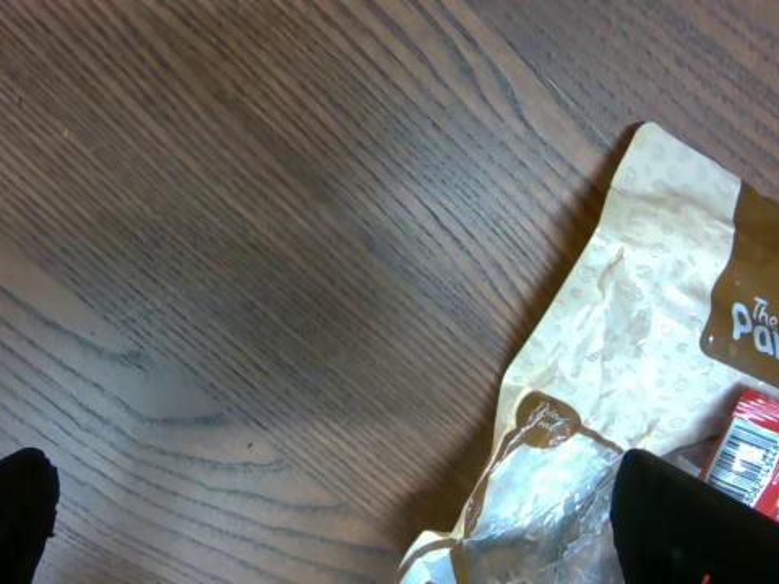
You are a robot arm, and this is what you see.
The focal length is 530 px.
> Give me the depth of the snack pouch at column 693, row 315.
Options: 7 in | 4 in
7 in
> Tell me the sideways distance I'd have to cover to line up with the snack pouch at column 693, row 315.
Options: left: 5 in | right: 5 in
right: 5 in
